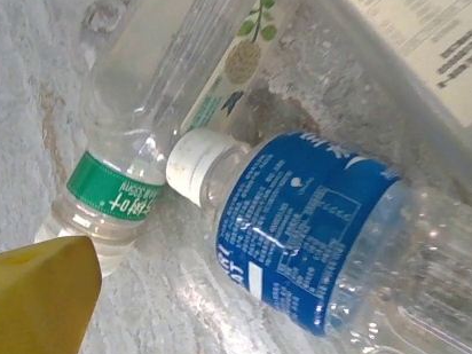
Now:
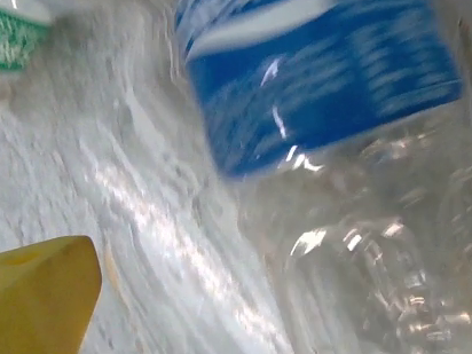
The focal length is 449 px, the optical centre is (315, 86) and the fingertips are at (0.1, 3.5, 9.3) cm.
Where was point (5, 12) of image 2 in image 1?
[138, 181]
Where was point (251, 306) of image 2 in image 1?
out of view
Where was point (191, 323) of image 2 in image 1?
out of view
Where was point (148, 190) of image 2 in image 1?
[230, 304]
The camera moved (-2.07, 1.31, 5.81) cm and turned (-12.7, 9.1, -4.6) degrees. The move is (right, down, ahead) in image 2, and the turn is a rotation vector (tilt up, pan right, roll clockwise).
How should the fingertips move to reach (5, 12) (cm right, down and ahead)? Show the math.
Same point in image 1: (138, 181)
Lens distortion: small
Without the rotation = (138, 181) rotated by (12.7, -9.1, 4.6) degrees = (50, 65)
Disparity in y = 65 - 12 = 53 px
Pixels from centre = 65 - 86 = -21 px
Depth = (focal length * move down - pixels from centre * move ahead) / disparity = (449 * 1.31 - (-21) * 5.81) / 53 = (588.19 - (-122.01)) / 53 = 710.2 / 53 = 13.4 cm
Right of the camera: about -9.4 cm
Down from the camera: about -2.3 cm
Offset = (right, down, depth) - fingertips = (-9.4, -2.3, 13.4) - (0.1, 3.5, 9.3) = (-9.5, -5.8, 4.1) cm
Between the fingers? no
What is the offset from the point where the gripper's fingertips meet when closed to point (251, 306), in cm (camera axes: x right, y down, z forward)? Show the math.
Same point in image 1: out of view, so can't triangulate
Estimated depth: about 14.6 cm
Right of the camera = (x - centre x) * depth / focal length = (251 - 315) * 14.6 / 449 = -2.1 cm
Down from the camera = (y - centre y) * depth / focal length = (306 - 86) * 14.6 / 449 = 7.2 cm
Offset = (right, down, depth) - fingertips = (-2.1, 7.2, 14.6) - (0.1, 3.5, 9.3) = (-2.2, 3.7, 5.3) cm
Between the fingers? no
